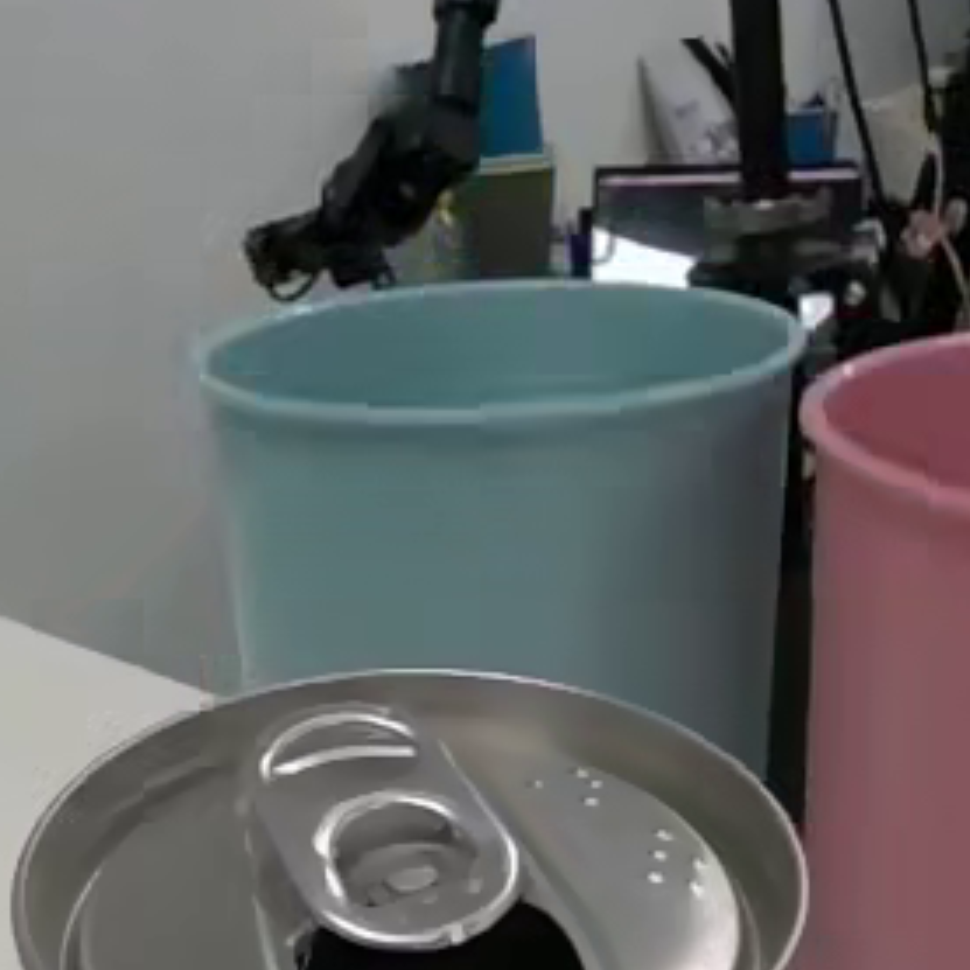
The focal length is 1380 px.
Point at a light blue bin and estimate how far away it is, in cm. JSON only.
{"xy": [625, 495], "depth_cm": 31.3}
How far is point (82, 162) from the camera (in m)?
1.597
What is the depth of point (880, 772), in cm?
26.9
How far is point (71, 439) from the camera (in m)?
1.667
